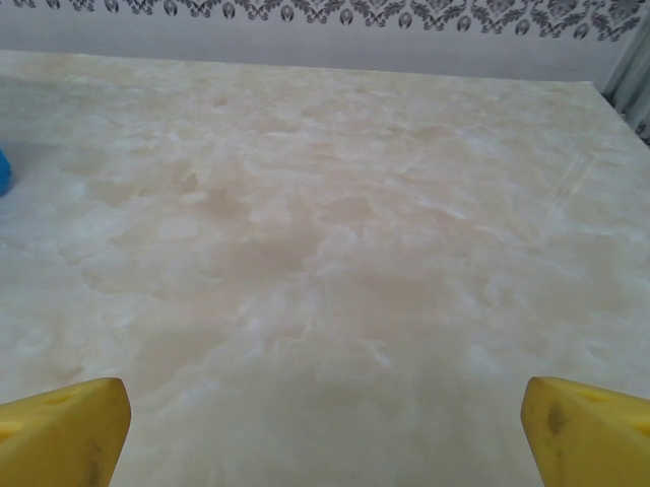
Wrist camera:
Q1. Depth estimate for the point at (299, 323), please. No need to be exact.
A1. 206 millimeters

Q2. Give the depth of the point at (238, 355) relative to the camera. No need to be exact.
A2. 192 millimeters

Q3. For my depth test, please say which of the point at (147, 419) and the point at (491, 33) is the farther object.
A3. the point at (491, 33)

